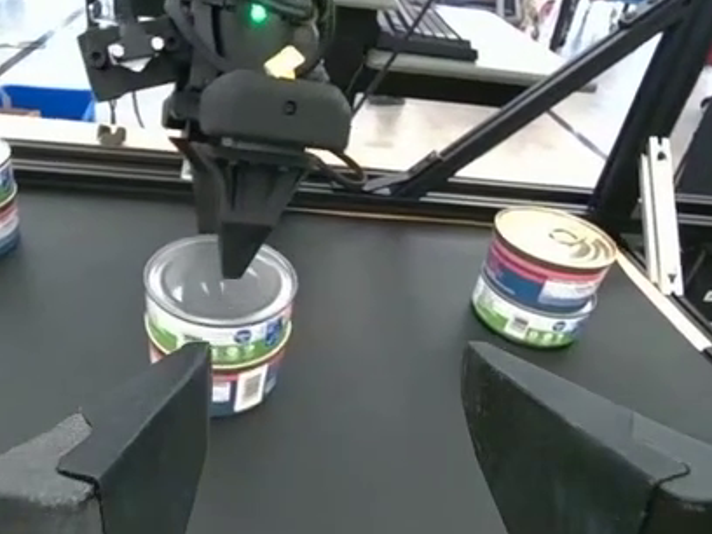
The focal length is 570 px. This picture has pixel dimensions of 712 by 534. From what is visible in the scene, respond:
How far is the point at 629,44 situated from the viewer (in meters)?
0.532

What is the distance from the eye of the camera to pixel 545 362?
42.6 centimetres

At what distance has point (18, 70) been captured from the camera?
291.3 centimetres

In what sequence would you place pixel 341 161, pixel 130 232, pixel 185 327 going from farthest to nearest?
pixel 341 161 → pixel 130 232 → pixel 185 327

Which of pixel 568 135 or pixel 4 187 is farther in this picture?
pixel 568 135

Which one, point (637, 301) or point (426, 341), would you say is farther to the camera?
point (637, 301)

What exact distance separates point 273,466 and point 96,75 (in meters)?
0.220

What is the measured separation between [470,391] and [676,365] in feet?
1.352

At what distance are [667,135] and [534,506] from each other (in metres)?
0.590

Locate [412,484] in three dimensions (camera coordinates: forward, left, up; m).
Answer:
(0.313, -0.030, -0.119)

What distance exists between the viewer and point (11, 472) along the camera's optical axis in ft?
0.183

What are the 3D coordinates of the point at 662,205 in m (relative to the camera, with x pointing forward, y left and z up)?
(0.568, -0.283, 0.058)

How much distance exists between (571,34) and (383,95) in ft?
14.399

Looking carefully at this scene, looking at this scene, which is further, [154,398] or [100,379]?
[100,379]

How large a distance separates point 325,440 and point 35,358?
0.188 metres

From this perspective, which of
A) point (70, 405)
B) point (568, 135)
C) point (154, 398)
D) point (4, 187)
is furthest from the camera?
point (568, 135)

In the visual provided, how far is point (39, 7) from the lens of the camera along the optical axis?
12.680 feet

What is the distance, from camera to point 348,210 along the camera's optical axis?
56.8cm

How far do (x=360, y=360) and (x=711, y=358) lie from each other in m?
0.281

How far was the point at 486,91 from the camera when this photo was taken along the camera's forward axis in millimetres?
906

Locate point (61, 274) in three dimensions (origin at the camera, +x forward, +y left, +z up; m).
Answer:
(0.405, 0.224, -0.006)

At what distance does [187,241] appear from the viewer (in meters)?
0.319

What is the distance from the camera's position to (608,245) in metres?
0.434
